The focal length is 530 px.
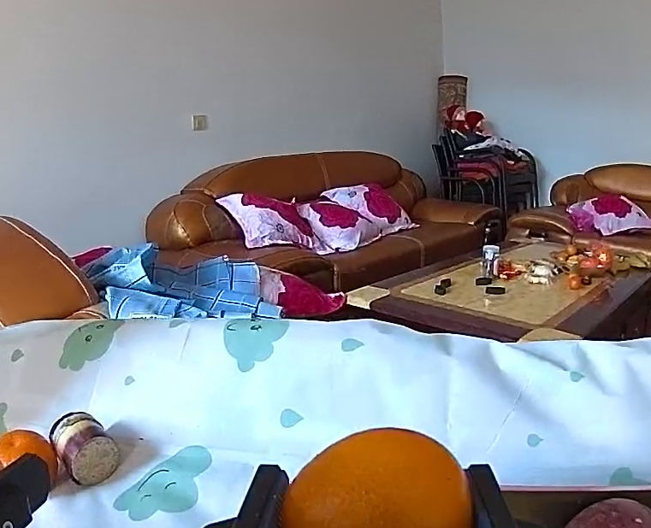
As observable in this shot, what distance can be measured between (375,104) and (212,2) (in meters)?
1.545

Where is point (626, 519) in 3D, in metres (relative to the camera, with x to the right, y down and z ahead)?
(0.113, 0.093, 0.156)

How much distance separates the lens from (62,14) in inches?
85.57

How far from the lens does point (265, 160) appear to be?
118.09 inches

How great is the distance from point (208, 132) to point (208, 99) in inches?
7.75

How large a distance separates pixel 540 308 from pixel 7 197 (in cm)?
227.2

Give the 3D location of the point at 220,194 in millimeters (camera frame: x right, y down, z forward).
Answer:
(-549, -371, 2702)

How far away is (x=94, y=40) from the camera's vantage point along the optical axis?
232.5 cm

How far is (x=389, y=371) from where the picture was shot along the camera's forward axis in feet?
0.993

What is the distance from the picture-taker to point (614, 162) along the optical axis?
364.5 centimetres

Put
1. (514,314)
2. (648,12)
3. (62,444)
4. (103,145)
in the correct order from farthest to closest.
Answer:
1. (648,12)
2. (103,145)
3. (514,314)
4. (62,444)

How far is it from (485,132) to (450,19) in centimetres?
116.0

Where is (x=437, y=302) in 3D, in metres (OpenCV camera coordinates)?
(0.340, 0.113, 1.572)

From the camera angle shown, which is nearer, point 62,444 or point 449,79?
point 62,444

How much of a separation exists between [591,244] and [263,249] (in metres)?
1.463

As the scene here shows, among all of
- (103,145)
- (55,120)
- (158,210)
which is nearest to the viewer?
(55,120)

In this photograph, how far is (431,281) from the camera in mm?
1802

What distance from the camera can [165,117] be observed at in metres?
2.702

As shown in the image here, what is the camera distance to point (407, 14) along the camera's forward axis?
159.66 inches

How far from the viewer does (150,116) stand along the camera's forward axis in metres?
2.633

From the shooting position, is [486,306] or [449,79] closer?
[486,306]

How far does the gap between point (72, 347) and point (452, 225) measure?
122.24 inches

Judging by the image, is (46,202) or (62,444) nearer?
(62,444)
